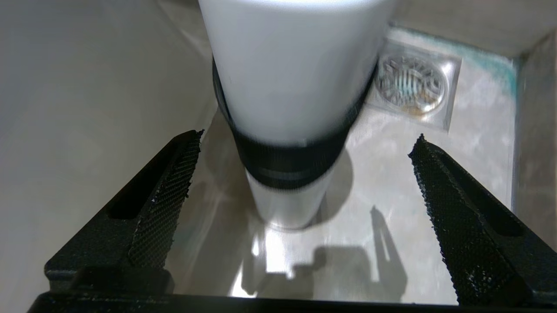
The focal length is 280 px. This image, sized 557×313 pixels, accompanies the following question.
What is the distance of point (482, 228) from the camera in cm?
7.6

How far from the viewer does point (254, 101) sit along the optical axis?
0.285 ft

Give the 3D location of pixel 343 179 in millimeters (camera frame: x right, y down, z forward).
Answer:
(63, 24, 270)

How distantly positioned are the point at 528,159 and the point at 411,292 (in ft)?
0.565

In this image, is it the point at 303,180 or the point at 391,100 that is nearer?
the point at 303,180

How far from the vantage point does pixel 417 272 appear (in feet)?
0.767

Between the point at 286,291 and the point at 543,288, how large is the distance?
0.196 meters

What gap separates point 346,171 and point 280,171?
16.8 centimetres

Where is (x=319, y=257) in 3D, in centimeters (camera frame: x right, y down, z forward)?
(3.6, 8.9, 24.2)

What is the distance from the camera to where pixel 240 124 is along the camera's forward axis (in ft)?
0.339

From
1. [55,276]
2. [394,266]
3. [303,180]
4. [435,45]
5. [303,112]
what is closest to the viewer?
[55,276]

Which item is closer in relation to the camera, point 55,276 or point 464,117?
point 55,276

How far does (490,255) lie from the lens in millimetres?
72

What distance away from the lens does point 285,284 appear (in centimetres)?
23.3

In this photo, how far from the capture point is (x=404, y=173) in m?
0.270

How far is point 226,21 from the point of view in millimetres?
67

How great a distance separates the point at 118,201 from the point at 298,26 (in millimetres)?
68

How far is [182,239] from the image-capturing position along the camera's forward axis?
25.1 cm

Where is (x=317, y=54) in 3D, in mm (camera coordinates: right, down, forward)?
(10, -24, 69)

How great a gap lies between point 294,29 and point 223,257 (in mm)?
222

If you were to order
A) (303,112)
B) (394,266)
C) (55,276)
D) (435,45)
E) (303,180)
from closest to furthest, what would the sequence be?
1. (55,276)
2. (303,112)
3. (303,180)
4. (394,266)
5. (435,45)

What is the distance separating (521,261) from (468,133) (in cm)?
26.0

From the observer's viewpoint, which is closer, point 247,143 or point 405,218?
point 247,143
